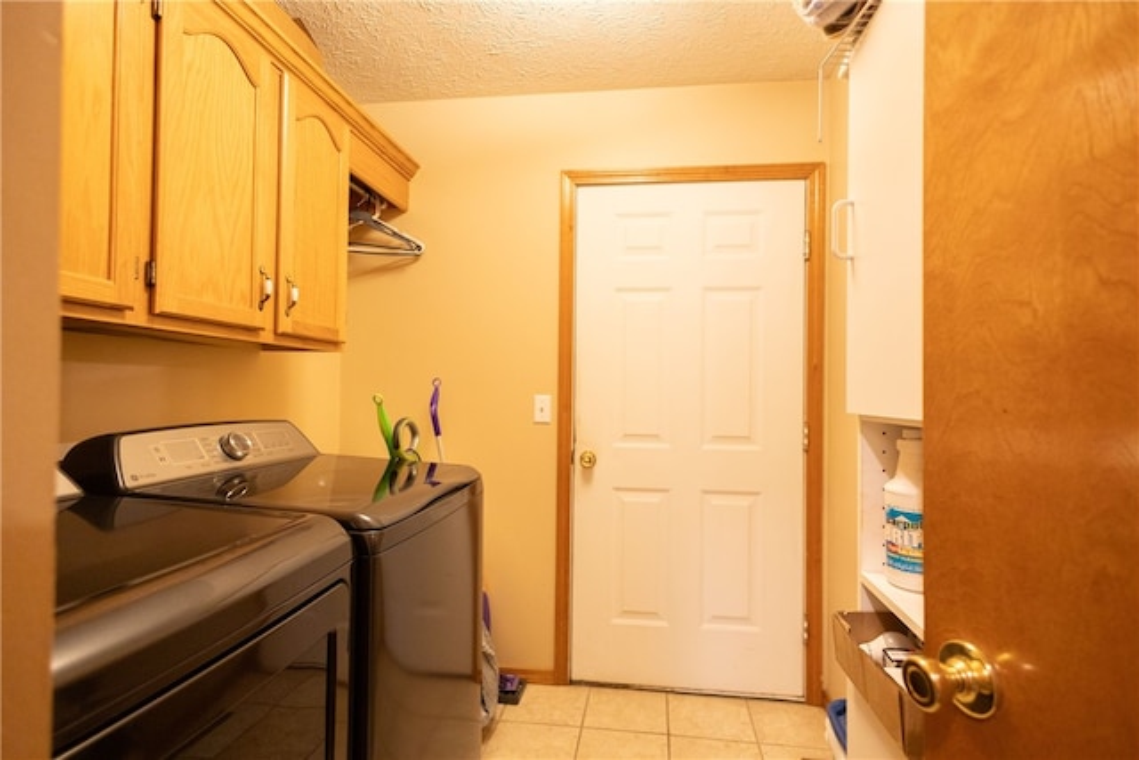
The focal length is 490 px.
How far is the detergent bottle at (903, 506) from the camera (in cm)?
99.0
